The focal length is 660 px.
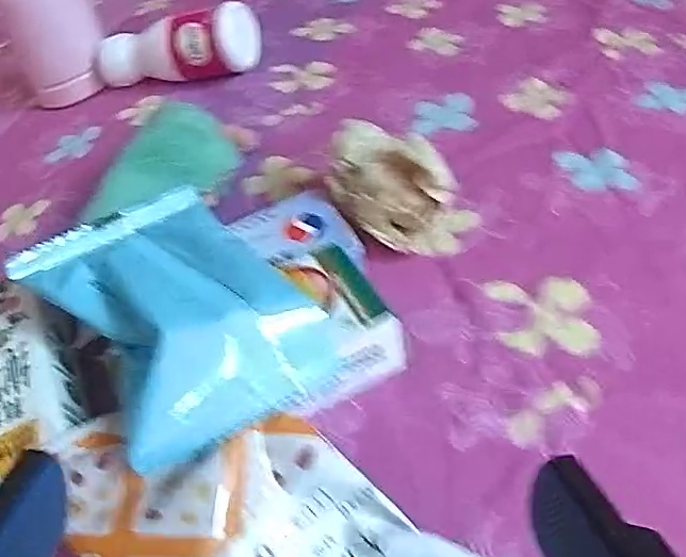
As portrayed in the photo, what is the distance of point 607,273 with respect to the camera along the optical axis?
0.266 metres

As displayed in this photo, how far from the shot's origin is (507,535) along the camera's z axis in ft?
0.653

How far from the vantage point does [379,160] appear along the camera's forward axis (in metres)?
0.284

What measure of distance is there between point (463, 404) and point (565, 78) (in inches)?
9.25

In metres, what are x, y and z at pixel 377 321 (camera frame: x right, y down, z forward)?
(0.012, 0.015, 0.234)

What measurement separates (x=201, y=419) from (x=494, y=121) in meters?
0.243

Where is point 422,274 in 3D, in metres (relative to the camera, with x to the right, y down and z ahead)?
(0.034, -0.002, 0.283)

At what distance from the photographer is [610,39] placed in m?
0.399

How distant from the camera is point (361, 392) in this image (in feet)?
0.806

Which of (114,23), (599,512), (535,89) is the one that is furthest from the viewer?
(114,23)

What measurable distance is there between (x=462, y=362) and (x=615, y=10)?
1.092 ft

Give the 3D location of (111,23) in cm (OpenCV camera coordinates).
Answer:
(-21.6, -24.2, 55.9)

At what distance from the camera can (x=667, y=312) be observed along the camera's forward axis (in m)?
0.247

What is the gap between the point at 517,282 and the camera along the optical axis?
27.1 centimetres

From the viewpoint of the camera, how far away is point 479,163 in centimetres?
32.8

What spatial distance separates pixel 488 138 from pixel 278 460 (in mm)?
220

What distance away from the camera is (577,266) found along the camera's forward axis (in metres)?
0.272

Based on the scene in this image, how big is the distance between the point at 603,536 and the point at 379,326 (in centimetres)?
15.1

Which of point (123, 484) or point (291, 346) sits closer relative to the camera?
point (123, 484)

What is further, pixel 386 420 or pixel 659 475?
pixel 386 420

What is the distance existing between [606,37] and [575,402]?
289mm

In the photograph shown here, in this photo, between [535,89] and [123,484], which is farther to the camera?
[535,89]

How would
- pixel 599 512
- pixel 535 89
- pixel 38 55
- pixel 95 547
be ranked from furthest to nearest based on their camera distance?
pixel 38 55
pixel 535 89
pixel 95 547
pixel 599 512
